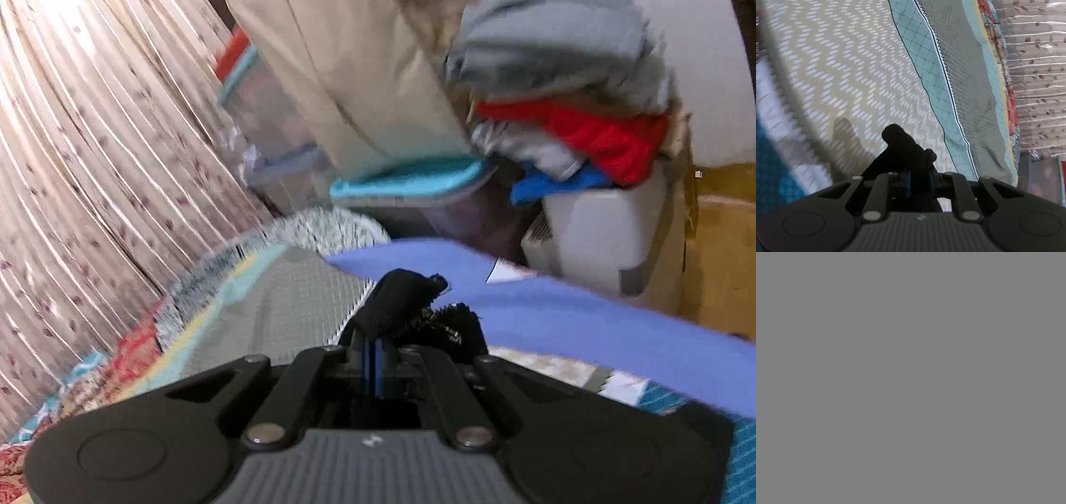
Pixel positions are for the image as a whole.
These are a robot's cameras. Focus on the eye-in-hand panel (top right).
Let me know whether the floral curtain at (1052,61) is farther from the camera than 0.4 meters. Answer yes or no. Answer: yes
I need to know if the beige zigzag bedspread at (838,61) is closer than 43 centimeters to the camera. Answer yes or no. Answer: yes
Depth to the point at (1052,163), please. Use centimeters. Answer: 107.0 centimeters
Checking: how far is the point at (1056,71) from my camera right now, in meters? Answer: 0.808 meters
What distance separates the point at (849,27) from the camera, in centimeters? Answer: 22.6 centimeters
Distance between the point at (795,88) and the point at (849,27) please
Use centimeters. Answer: 13.9 centimeters
